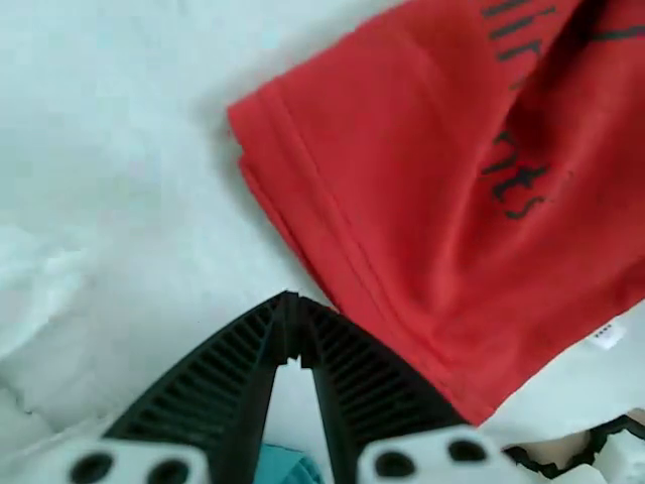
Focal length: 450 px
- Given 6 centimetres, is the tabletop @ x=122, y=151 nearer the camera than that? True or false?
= false
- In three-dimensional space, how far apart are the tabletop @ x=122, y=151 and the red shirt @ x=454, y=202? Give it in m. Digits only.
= 0.116
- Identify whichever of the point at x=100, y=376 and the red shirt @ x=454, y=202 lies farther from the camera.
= point at x=100, y=376
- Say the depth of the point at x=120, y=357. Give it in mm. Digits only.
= 193
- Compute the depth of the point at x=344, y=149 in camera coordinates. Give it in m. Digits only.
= 0.153
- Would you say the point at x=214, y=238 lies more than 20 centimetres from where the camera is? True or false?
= false
